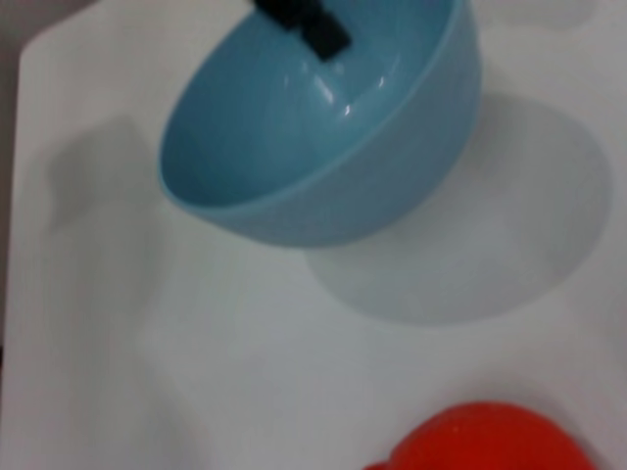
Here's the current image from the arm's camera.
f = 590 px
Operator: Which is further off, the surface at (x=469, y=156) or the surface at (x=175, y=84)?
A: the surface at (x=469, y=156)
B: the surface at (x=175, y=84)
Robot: B
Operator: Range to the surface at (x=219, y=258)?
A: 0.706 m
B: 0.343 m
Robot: B
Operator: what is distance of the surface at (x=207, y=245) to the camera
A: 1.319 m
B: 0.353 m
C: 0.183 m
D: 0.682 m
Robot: B
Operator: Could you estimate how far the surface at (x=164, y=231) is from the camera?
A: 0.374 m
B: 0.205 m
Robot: A
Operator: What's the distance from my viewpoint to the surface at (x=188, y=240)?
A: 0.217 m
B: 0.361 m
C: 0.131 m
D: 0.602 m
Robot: B
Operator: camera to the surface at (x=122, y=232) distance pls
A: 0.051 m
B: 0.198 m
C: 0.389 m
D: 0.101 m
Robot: C
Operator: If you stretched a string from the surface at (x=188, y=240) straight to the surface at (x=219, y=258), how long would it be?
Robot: 0.031 m
